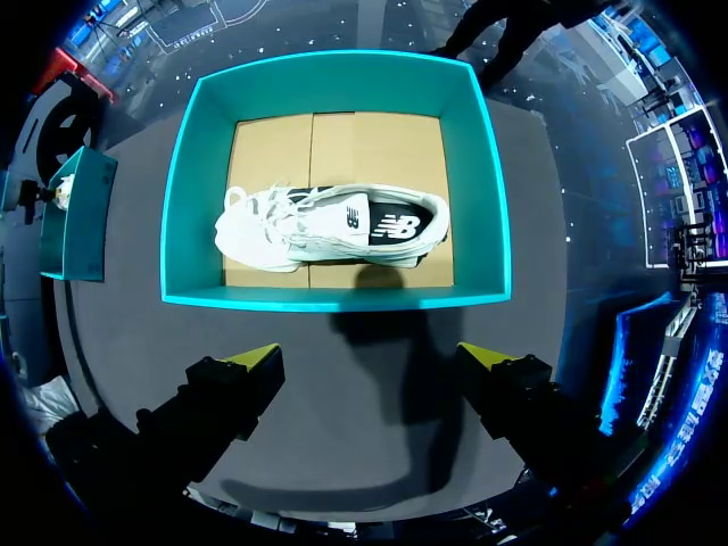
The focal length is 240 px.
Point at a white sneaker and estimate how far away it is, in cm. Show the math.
Pixel: (276, 228)
Endpoints: (331, 187), (332, 260)
Size in the image = √((332 - 331)² + (260 - 187)²) = 73 px
Physical size ≈ 7.5 cm
Distance from the camera = focal length · physical size / size in the image = 240 · 7.5 / 73 = 24.7 cm
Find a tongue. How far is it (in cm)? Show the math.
Pixel: (339, 216)
Endpoints: (304, 219), (369, 219)
Size in the image = 369 - 304 = 65 px
Physical size ≈ 6.7 cm
Distance from the camera = focal length · physical size / size in the image = 240 · 6.7 / 65 = 24.7 cm
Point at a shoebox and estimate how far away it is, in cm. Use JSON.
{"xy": [327, 118], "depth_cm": 33.9}
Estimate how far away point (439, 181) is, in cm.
34.8
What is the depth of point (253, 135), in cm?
33.2
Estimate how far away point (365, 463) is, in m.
0.333
